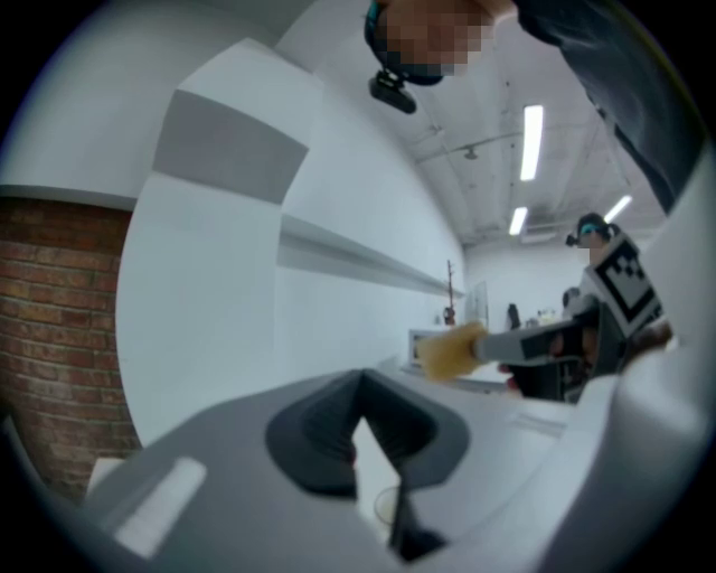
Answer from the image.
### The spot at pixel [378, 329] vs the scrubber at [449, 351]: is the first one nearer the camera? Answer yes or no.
No.

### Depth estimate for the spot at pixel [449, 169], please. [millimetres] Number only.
2047

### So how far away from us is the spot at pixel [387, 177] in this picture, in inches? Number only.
45.9

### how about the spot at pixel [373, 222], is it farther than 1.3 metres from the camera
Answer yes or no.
No.

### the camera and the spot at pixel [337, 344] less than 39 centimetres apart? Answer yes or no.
No.

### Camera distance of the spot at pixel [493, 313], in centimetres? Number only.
407.9

